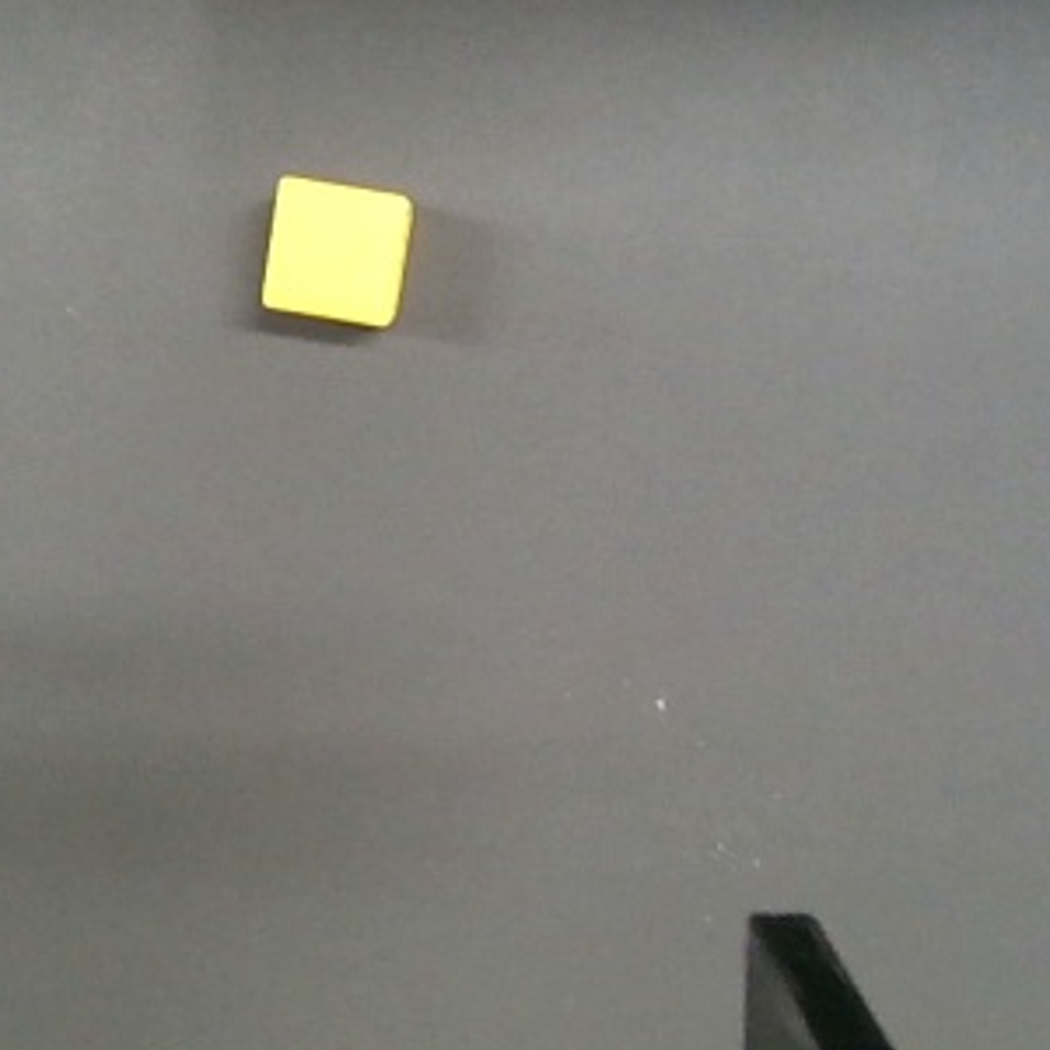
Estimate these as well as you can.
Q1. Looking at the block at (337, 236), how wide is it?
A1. Approximately 5.0 centimeters

